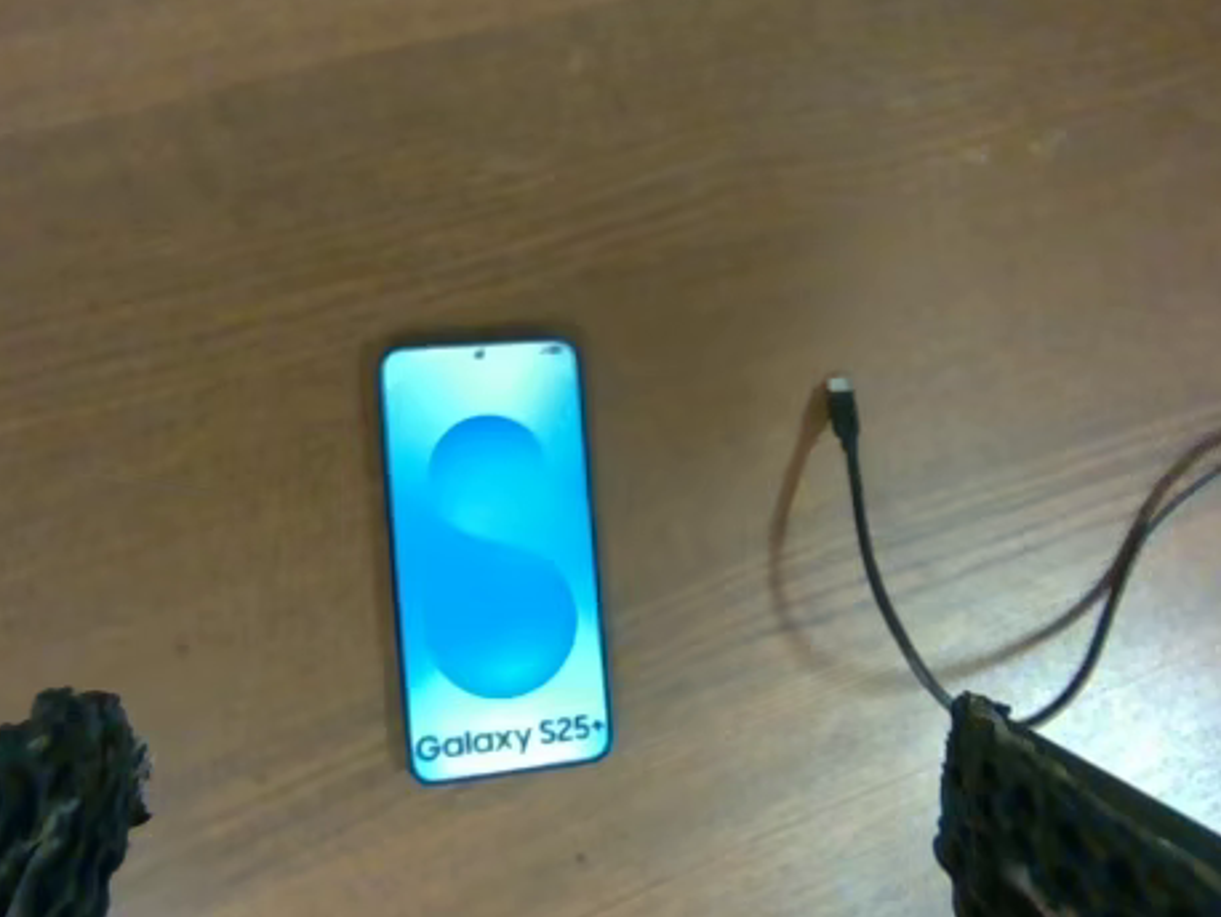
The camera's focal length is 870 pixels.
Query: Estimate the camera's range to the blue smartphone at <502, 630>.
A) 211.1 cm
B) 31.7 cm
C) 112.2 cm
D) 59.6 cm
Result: B)
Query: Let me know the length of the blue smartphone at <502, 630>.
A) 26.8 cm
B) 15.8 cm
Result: B)
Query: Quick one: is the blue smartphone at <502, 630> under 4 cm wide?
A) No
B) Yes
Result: A)
